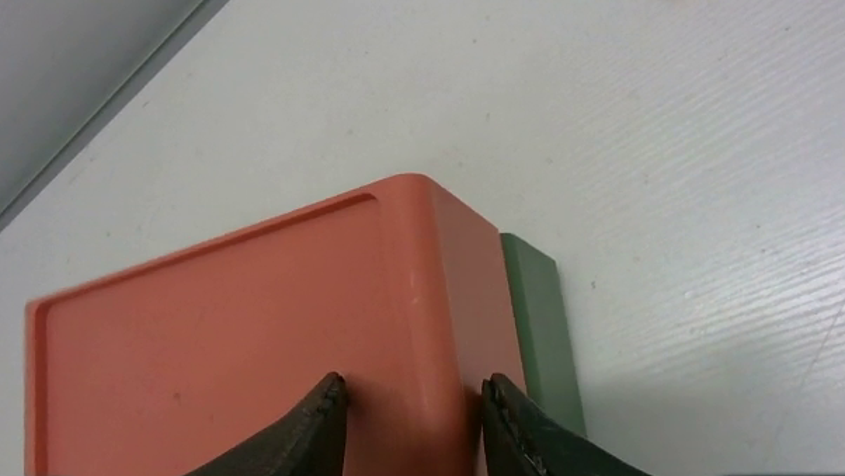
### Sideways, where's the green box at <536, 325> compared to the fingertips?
It's 45 millimetres right.

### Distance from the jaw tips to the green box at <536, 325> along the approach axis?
Around 48 millimetres forward.

